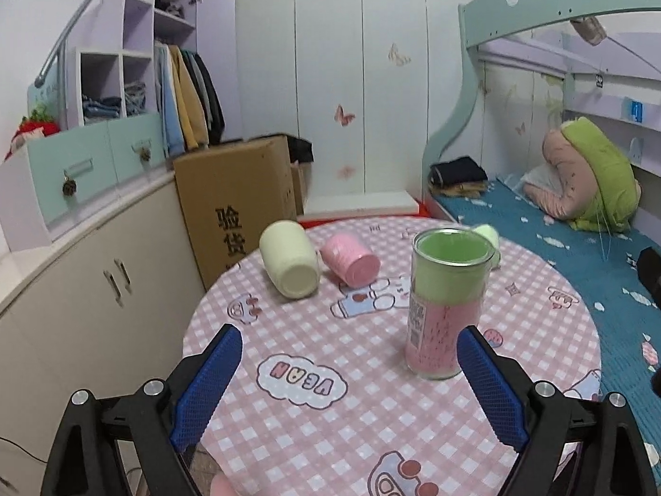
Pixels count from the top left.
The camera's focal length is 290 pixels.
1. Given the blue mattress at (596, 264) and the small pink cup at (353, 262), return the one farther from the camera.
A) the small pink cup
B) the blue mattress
B)
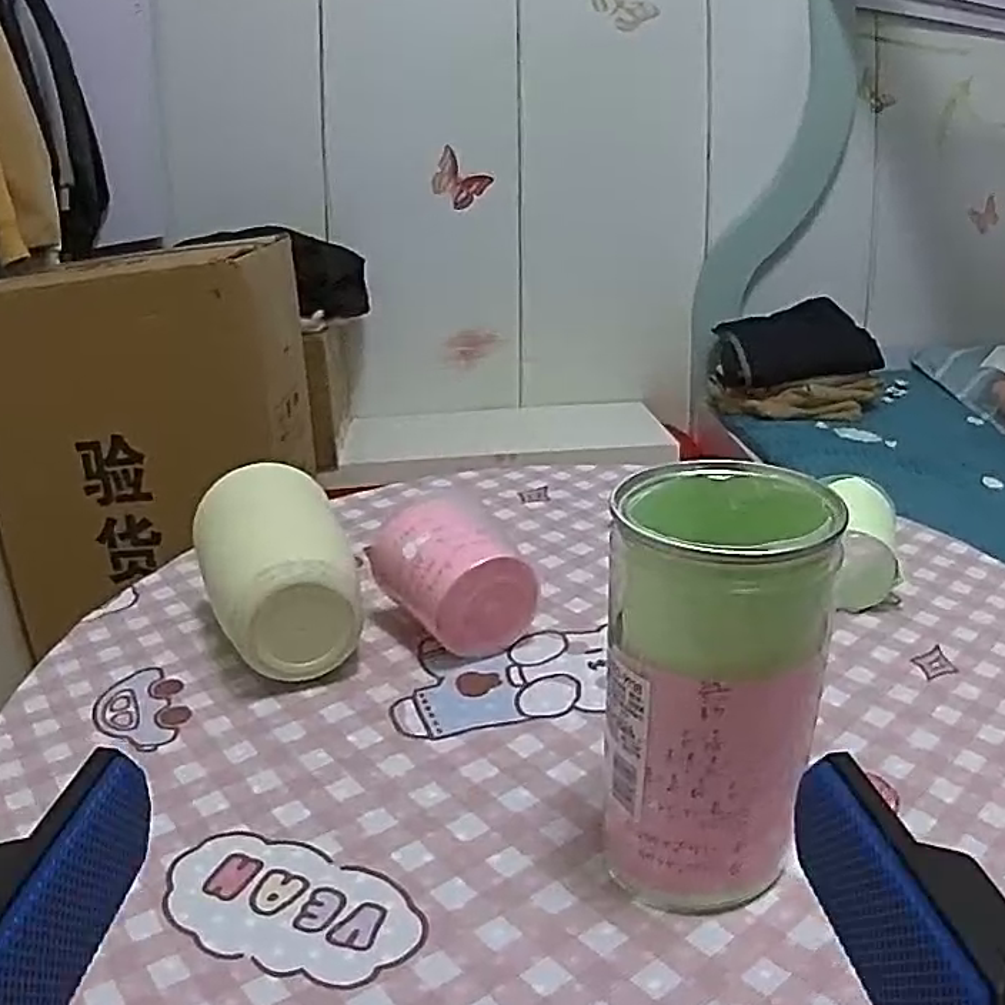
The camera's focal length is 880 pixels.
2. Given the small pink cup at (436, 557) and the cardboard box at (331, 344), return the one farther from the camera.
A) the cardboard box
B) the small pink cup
A)
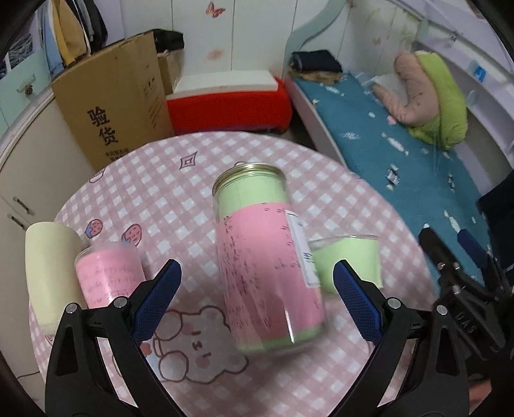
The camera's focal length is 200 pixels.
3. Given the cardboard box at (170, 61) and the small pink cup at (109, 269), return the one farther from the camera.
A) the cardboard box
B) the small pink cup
A)
